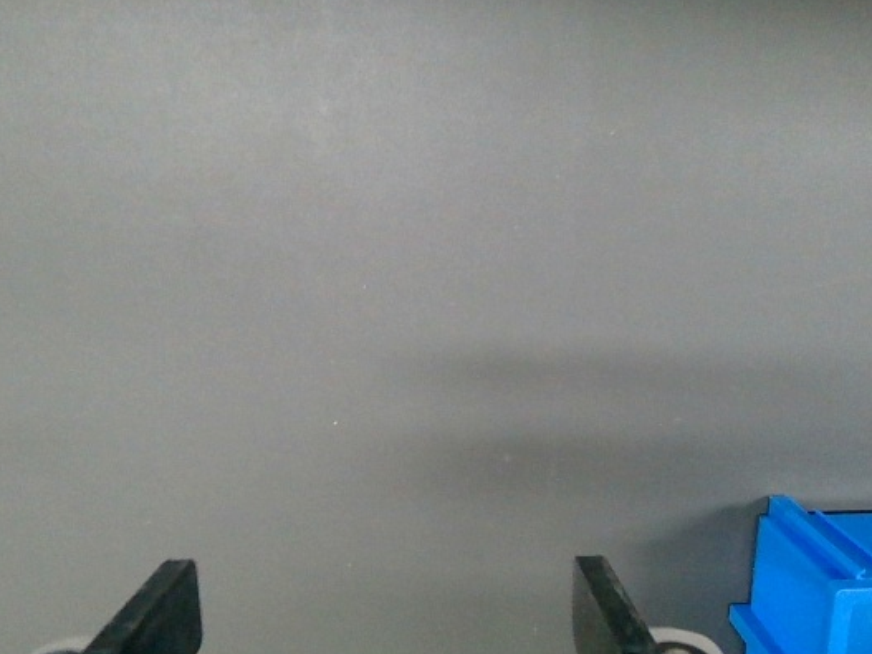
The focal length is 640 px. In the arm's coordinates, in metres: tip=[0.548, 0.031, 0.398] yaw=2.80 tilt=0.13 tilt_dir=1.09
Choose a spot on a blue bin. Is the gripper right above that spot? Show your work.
Blue bin: at (851, 590)
Where the gripper would land: (425, 329)
Offset right in the picture ≈ 0.305 m
Offset up in the picture ≈ -0.172 m
Picture right, in the arm's axes = (cos(yaw), sin(yaw)) = (cos(2.80), sin(2.80)) = (-0.942, 0.335)
Picture up, in the arm's axes = (-sin(yaw), cos(yaw)) = (-0.335, -0.942)
Move = offset right × picture right + offset up × picture up = 0.305 × (-0.942, 0.335) + (-0.172) × (-0.335, -0.942) = (-0.230, 0.264) m
Target = tip + move = (0.548, 0.031) + (-0.230, 0.264) = (0.318, 0.295) m
Distance to move = √((-0.230)² + 0.264²) = 0.350 m
Lined up (within 0.02 m)? 0.350 ≥ 0.02, so no
